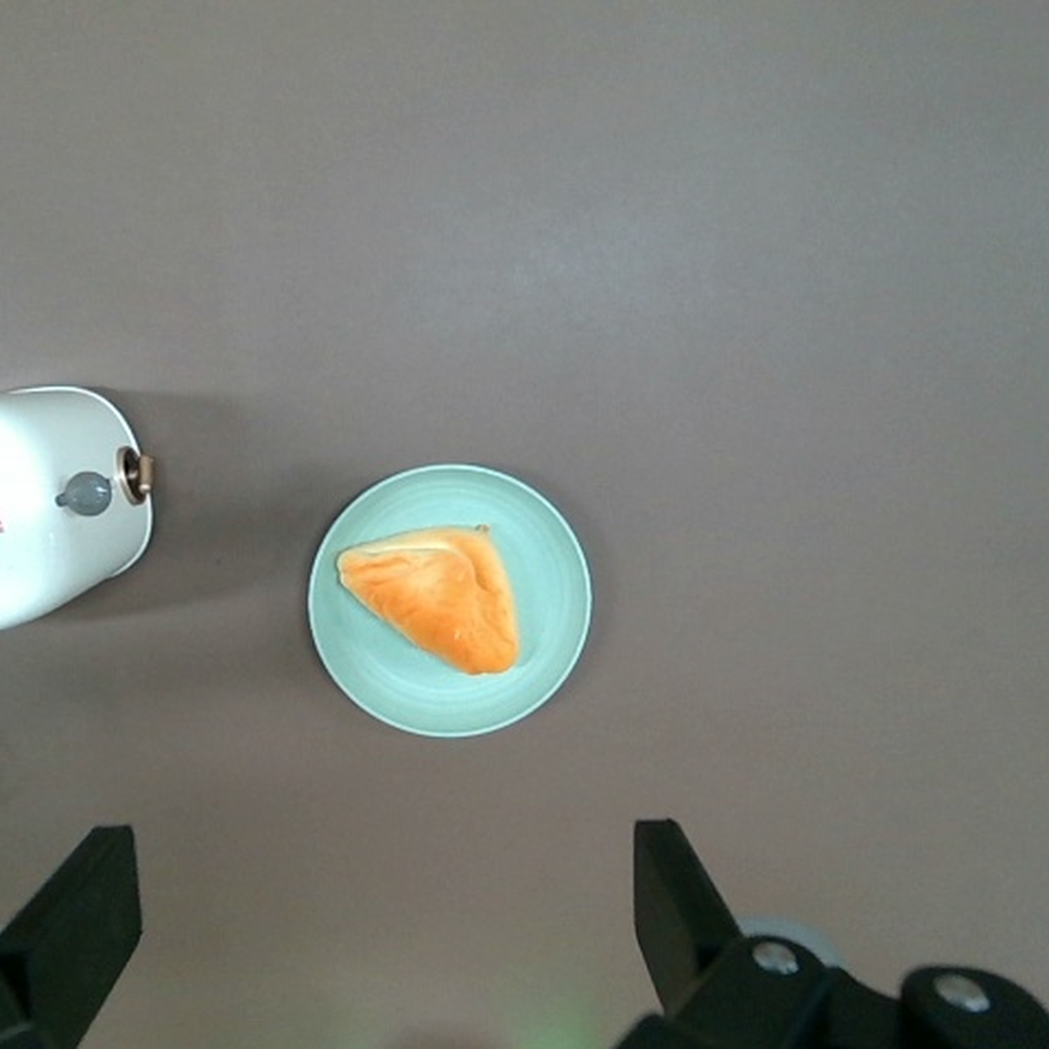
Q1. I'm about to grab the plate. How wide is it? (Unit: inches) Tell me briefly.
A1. The real-world width of the plate is close to 7.9 inches.

